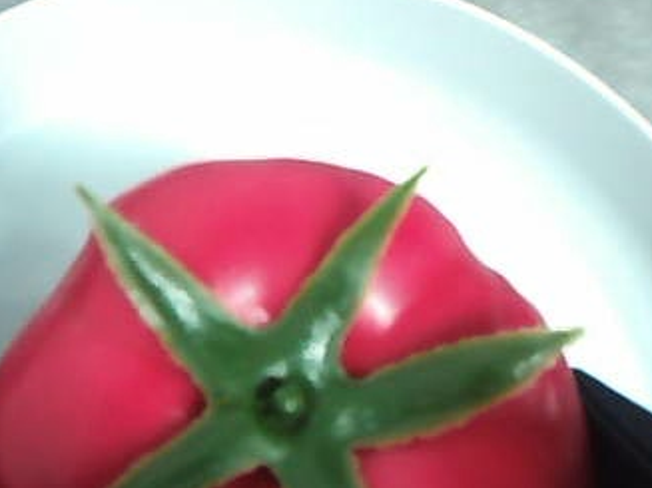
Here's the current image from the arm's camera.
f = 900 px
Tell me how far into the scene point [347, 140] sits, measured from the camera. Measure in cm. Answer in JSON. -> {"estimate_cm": 18.2}
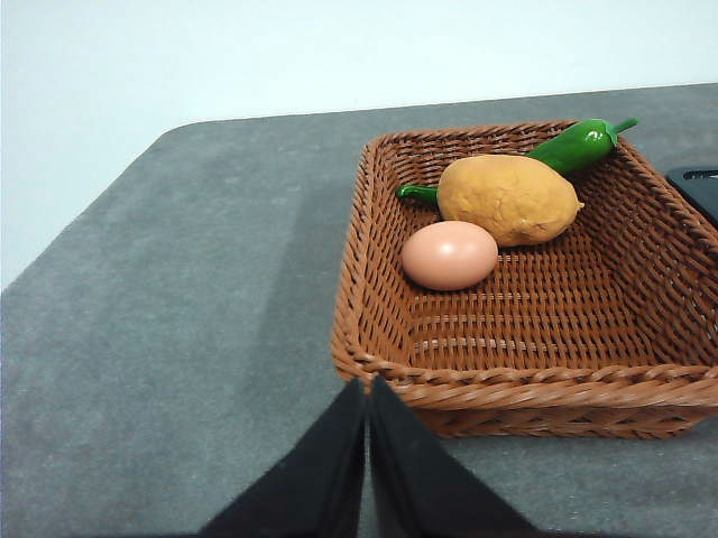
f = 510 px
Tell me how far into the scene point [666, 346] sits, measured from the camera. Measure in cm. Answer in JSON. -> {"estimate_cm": 26.6}
